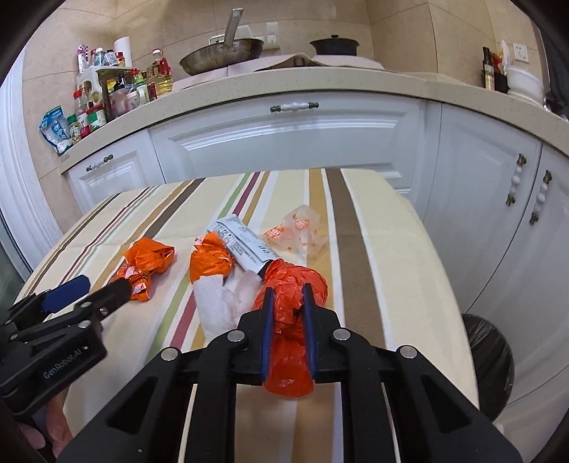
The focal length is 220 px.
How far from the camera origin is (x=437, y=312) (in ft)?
0.476

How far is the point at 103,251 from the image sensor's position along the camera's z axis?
10.67 inches

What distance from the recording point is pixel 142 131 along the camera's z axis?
436mm

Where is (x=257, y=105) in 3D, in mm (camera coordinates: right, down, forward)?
(-73, -326, 457)

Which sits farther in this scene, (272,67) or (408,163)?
(408,163)

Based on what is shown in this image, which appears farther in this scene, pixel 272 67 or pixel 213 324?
pixel 272 67

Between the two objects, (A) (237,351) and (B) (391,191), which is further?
(B) (391,191)

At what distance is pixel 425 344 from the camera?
126 mm

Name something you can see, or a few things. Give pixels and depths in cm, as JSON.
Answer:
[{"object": "striped desk", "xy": [370, 256], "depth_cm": 20.8}, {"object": "red crumpled bag", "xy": [292, 285], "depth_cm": 12.3}]

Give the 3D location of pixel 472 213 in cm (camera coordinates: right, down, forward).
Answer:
(48.7, -6.8, 41.8)

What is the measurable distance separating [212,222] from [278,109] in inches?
13.19

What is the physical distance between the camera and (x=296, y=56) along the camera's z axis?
42.0 centimetres

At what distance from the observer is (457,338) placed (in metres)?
0.121

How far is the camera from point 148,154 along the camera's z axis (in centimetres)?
48.2

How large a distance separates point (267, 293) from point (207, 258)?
93 mm

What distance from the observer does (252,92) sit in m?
0.425

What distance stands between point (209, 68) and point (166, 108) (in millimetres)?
269

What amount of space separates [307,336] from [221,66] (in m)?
0.784
